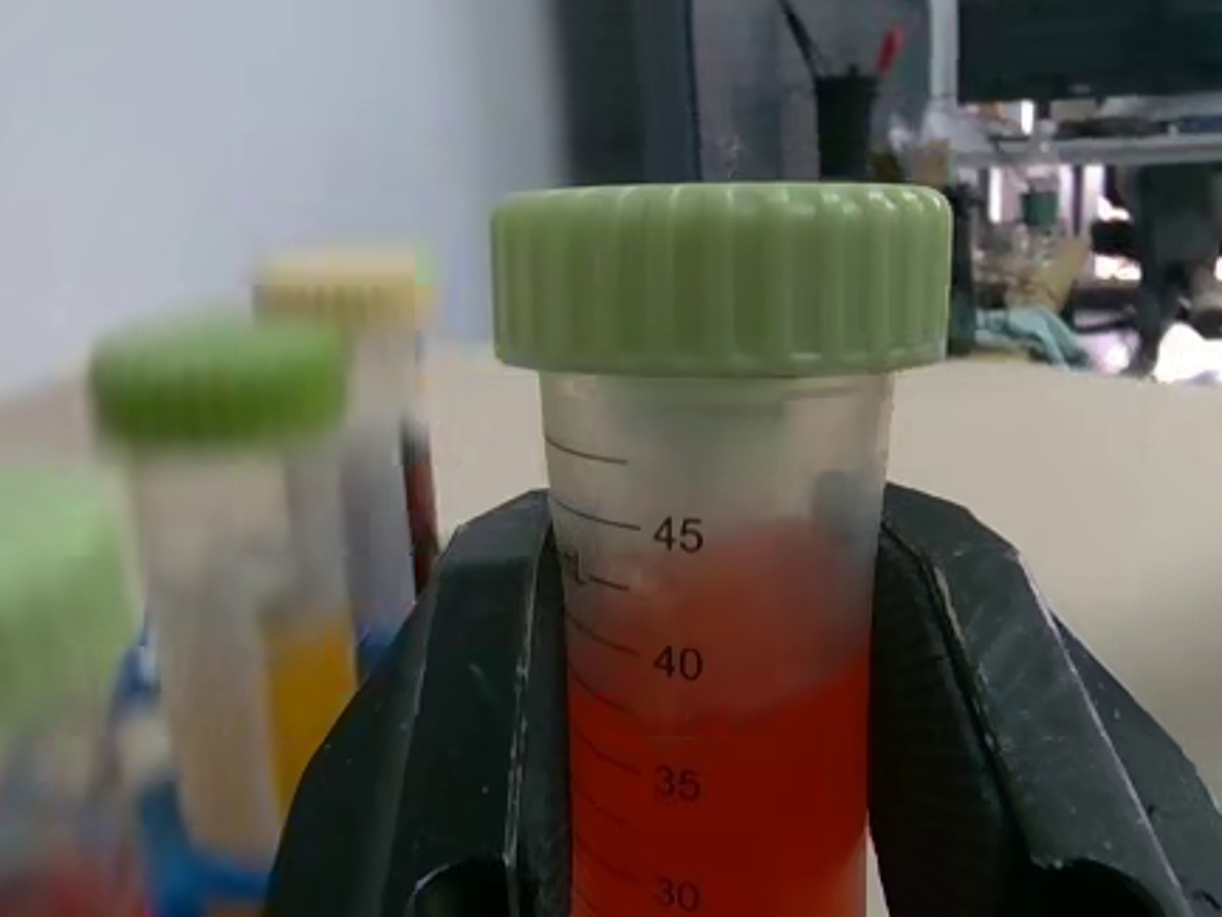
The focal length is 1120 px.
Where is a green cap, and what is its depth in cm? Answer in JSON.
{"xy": [647, 280], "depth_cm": 7.1}
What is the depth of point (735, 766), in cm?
7.9
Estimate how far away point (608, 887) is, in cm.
8.5
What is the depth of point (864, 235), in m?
0.071
